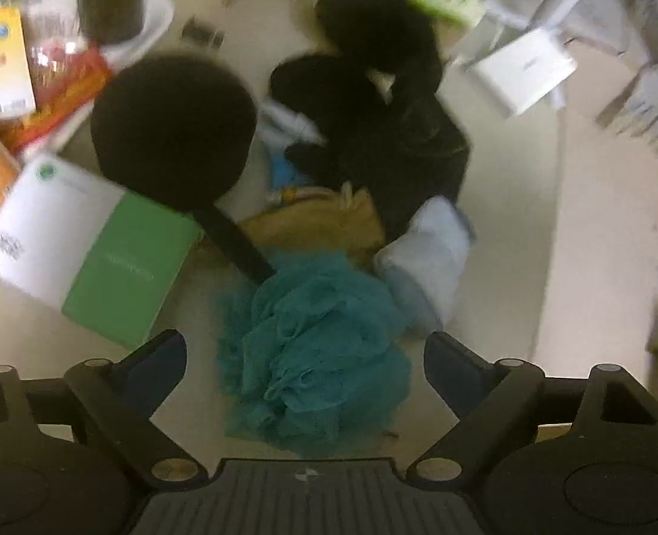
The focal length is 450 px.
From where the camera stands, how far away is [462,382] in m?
0.117

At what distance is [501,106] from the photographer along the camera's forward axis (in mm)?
459

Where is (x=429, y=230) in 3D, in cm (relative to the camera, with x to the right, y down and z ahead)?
(7.5, -2.7, 32.8)

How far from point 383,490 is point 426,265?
255mm

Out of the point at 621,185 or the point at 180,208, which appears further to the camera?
the point at 621,185

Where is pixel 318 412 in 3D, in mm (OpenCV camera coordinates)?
(-5, 74, 219)

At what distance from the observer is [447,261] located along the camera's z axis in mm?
319

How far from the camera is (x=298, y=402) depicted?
217mm

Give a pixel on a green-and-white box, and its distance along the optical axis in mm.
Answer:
(88,244), 244 mm

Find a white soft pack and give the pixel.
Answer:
[429, 256]

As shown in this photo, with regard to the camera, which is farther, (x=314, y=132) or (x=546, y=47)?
(x=546, y=47)

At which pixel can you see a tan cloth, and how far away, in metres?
[322, 220], 0.315 metres

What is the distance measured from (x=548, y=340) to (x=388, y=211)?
0.789 metres

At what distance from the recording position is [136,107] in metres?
0.292

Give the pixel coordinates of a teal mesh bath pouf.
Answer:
[316, 352]

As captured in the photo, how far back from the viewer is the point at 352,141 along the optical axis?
0.320 m

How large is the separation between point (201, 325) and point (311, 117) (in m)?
0.182

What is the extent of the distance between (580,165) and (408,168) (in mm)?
1103

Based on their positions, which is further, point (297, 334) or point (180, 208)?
point (180, 208)

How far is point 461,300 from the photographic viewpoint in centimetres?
37.4

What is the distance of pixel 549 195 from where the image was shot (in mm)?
452
